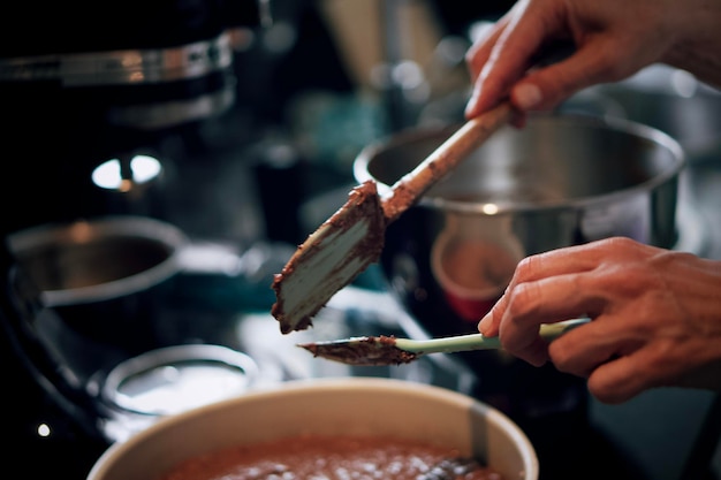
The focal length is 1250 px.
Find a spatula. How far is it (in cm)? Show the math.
Location: (416, 348)
Edge pixels: (298, 345), (589, 320)
Size in the image = sqrt((589 - 298)**2 + (345 - 320)**2) = 292 px
Real size ~ 17.0 cm
Distance = focal length * real size / size in the image = 1250 * 17.0 / 292 = 72.8 cm
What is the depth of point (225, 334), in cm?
107.1
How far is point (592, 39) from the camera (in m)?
0.878
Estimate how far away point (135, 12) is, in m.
0.832
